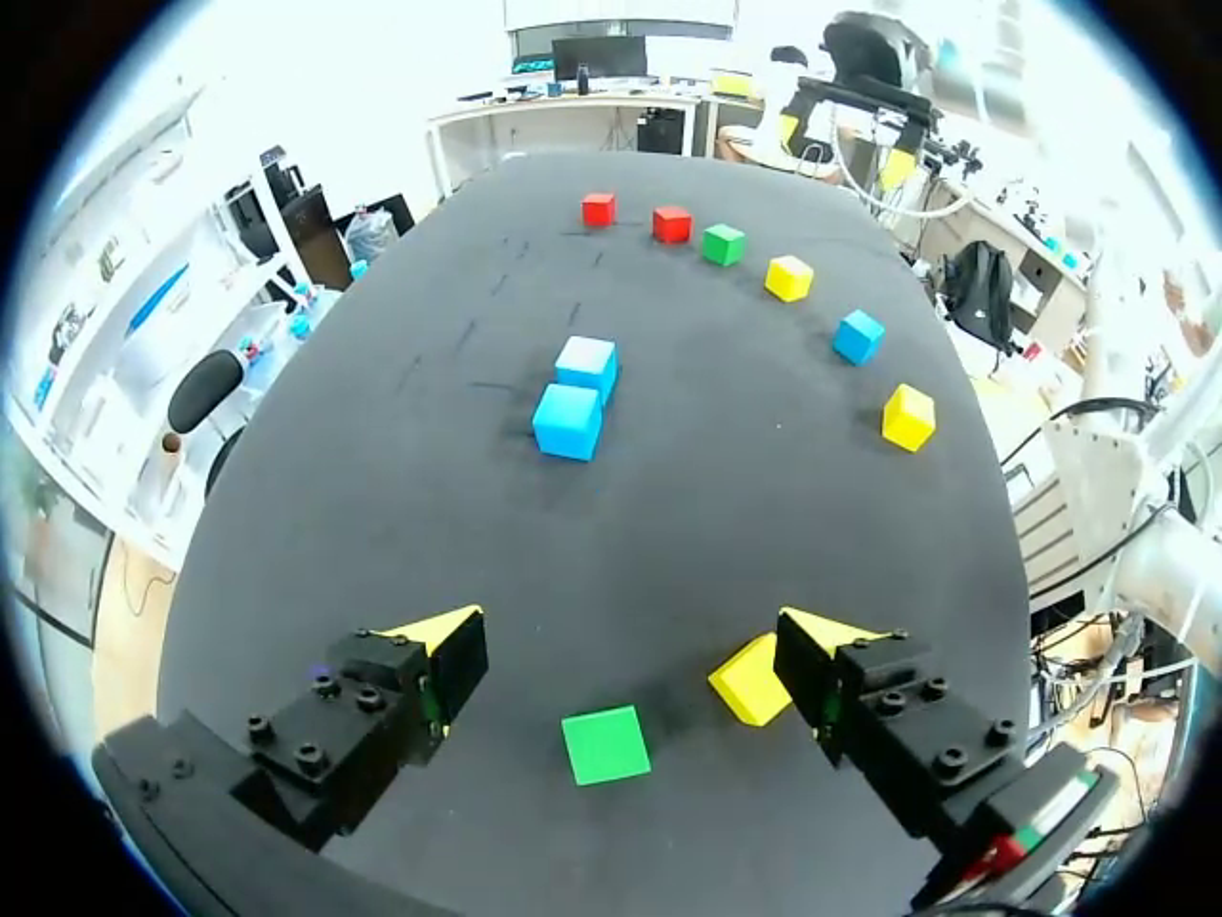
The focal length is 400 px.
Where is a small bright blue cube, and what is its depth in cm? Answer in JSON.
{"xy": [566, 421], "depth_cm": 21.3}
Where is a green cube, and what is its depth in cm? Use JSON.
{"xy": [604, 740], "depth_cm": 13.3}
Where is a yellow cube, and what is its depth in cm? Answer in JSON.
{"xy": [909, 421], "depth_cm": 22.2}
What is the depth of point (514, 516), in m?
0.22
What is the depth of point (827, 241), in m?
0.41
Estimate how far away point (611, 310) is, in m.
0.31
